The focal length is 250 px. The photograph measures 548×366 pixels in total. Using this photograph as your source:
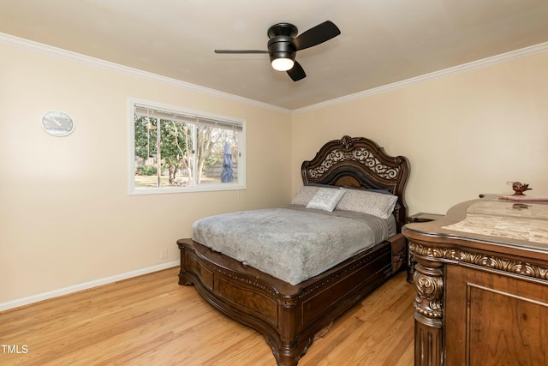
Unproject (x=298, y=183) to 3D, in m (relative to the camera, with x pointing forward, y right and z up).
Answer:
(4.84, 0.48, -0.02)

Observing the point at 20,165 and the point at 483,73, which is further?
the point at 483,73

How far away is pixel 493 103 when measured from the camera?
9.07 feet

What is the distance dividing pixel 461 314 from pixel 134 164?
10.8 feet

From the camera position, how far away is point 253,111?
4242mm

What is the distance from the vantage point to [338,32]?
1734 mm

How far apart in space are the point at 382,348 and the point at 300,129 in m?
3.74

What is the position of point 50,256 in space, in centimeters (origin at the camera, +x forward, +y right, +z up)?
(253, -230, -76)

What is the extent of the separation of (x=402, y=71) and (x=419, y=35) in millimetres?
836

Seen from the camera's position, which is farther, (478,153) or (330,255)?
(478,153)

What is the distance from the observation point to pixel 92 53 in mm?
2594

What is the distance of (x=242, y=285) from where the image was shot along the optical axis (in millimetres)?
1954

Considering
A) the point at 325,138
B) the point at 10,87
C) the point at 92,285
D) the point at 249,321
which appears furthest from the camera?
the point at 325,138

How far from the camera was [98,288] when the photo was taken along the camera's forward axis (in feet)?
8.96

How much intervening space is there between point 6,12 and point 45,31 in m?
0.27

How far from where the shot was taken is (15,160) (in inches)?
92.3

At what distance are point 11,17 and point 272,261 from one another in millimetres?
2880

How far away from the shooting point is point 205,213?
3.68 meters

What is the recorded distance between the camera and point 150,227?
10.4ft

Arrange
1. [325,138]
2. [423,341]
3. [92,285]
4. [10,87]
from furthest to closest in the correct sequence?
1. [325,138]
2. [92,285]
3. [10,87]
4. [423,341]

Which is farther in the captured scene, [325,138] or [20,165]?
[325,138]

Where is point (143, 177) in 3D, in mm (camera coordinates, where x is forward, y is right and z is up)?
(3170, -1685, 66)

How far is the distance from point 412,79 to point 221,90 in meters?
2.68
